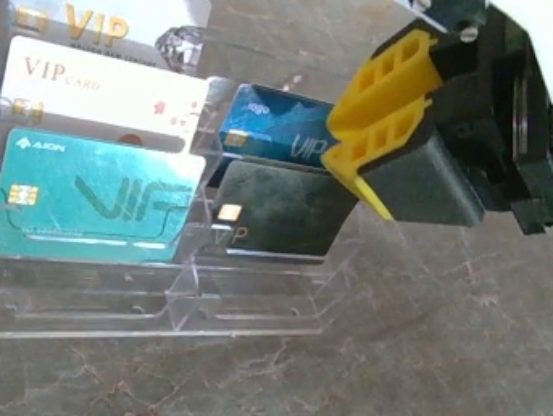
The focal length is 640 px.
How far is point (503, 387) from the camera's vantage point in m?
0.438

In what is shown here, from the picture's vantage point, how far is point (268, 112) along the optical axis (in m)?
0.302

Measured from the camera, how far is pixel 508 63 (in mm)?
232

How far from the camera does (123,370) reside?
0.916ft

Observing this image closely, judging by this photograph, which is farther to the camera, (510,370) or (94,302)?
(510,370)

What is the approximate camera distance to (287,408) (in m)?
0.321

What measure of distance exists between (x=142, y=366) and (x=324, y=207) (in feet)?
0.400

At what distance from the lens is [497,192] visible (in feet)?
0.845

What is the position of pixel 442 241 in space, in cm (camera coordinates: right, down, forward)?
(12.6, 2.6, 49.8)

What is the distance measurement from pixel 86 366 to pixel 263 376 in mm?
96

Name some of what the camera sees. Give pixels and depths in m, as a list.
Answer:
- tray (83,320): 0.278 m

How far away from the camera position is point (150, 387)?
0.282 m

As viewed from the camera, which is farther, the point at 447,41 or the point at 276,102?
the point at 276,102

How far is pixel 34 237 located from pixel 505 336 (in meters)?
0.356

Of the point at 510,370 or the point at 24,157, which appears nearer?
the point at 24,157

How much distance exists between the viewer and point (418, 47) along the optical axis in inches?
10.61

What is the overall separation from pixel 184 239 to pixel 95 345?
6.4 centimetres

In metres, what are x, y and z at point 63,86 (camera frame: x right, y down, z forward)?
(-0.083, -0.047, 0.245)
